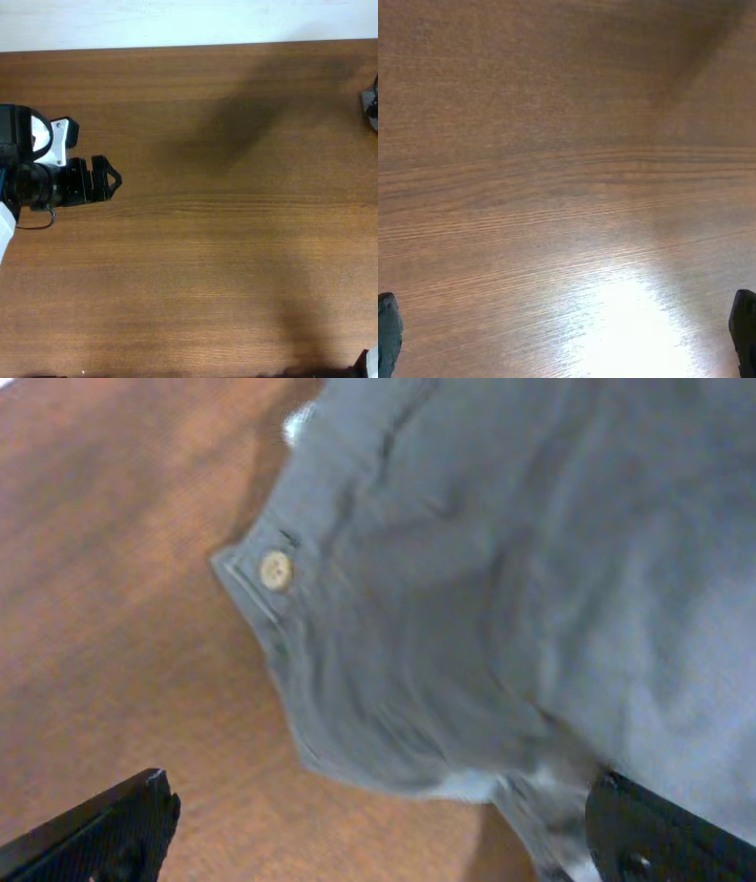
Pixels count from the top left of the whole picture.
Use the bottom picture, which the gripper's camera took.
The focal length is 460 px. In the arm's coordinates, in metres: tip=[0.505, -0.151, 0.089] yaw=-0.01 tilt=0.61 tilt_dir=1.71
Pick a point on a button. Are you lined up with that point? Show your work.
Button: at (273, 568)
Going straight down, the gripper lands at: (403, 750)
Gap right in the picture ≈ -0.055 m
Gap up in the picture ≈ 0.075 m
Picture right, in the arm's axes = (cos(yaw), sin(yaw)) = (cos(-0.01), sin(-0.01)) = (1.000, -0.010)
Picture up, in the arm's axes = (-sin(yaw), cos(yaw)) = (0.010, 1.000)
Move = gap right · picture right + gap up · picture up = -0.055 · (1.000, -0.010) + 0.075 · (0.010, 1.000) = (-0.054, 0.076) m
Goal = tip + move = (0.505, -0.151) + (-0.054, 0.076) = (0.451, -0.075) m
Distance to move = √((-0.054)² + 0.076²) = 0.093 m
Lined up (within 0.02 m)? 0.093 ≥ 0.02, so no
